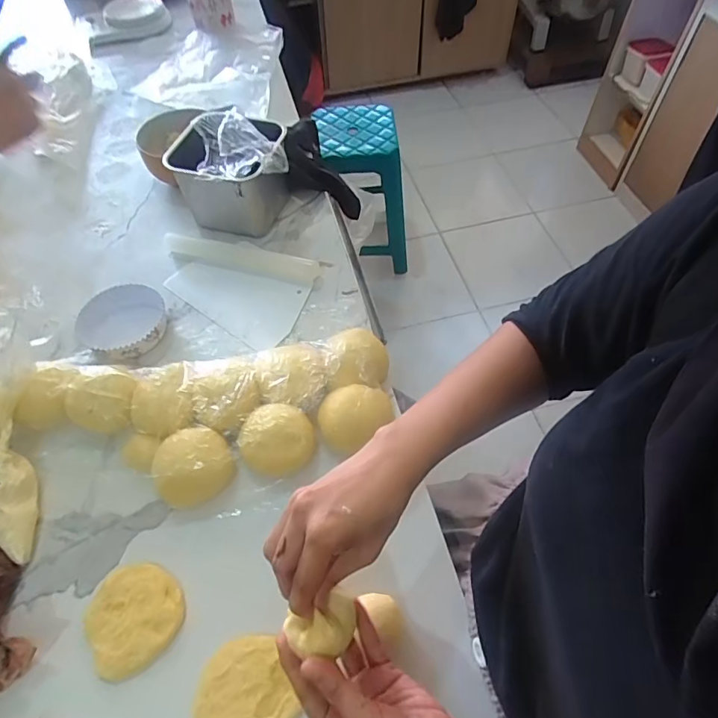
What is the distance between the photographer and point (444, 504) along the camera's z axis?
1.889 feet

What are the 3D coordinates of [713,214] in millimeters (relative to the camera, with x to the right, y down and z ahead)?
(161, -66, 219)

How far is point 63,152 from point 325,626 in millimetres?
800

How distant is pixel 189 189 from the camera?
2.035 feet

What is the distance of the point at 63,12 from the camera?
1.178 meters

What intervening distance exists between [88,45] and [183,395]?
89.2 centimetres

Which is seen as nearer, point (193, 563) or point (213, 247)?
point (193, 563)

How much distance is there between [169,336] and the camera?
0.589 meters

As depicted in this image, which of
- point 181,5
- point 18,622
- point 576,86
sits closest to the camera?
point 18,622

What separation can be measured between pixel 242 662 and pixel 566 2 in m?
2.721

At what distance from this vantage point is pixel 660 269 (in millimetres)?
247

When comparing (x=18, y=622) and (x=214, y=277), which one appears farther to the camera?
(x=214, y=277)

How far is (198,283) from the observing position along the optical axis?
0.636 metres

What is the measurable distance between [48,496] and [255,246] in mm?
380

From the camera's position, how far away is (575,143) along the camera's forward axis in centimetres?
203.5

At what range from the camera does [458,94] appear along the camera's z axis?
233.7 centimetres

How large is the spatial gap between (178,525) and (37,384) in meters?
0.208

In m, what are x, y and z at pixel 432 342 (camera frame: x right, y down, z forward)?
(0.240, -0.055, 1.567)

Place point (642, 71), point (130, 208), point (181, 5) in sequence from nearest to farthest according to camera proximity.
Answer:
point (130, 208)
point (181, 5)
point (642, 71)

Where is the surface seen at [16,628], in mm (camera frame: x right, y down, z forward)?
(-300, 237, 422)

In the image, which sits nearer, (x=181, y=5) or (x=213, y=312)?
(x=213, y=312)

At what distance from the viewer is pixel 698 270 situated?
8.78 inches

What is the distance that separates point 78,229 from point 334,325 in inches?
16.01
